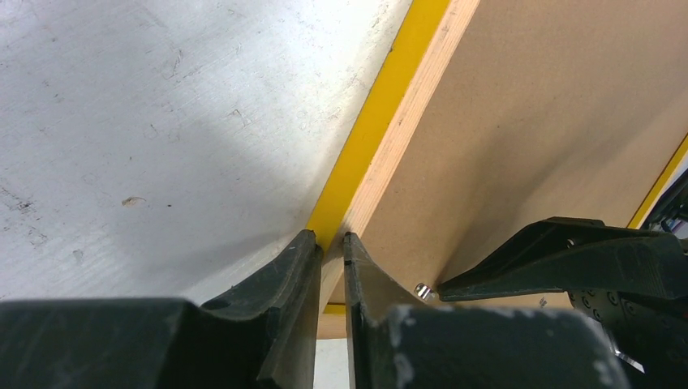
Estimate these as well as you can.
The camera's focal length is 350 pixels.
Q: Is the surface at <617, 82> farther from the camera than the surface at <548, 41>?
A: Yes.
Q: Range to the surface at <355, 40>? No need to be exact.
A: About 14cm.
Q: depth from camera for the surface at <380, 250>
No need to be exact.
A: About 18cm.
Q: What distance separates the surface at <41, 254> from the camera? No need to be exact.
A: About 11cm.
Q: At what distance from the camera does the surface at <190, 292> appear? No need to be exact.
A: About 14cm.
